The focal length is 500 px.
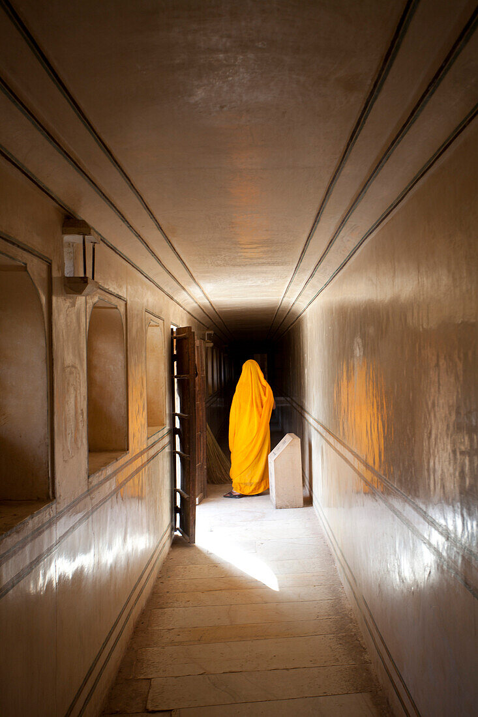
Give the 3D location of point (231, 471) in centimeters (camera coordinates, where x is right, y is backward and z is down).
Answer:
(-13, -841, 191)

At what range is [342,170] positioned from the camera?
96.7 inches

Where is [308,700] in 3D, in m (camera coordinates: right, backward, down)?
(0.43, -3.06, 2.10)

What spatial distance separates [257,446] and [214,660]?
487 centimetres

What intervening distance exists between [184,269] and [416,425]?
3140 mm

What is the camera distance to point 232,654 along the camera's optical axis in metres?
3.59

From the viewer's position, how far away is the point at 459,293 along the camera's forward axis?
6.10ft

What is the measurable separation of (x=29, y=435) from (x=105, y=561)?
49.4 inches

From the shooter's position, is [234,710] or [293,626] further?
[293,626]

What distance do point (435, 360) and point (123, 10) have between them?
1672 millimetres

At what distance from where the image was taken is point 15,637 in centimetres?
192

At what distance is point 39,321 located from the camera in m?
2.38

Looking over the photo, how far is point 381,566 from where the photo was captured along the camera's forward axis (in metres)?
3.14

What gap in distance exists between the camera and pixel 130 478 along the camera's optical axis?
13.1ft

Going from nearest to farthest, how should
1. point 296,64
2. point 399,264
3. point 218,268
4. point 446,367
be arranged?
point 296,64
point 446,367
point 399,264
point 218,268

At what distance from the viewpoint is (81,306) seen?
2922mm

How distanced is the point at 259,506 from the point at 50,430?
5552 millimetres

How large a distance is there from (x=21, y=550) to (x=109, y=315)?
2.16 m

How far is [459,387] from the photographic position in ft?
6.08

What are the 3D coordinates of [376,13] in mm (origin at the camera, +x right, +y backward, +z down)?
(368, -1333, -923)

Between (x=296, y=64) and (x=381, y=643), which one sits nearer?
(x=296, y=64)

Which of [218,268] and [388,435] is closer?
[388,435]

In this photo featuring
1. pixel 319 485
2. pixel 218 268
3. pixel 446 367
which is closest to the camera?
pixel 446 367
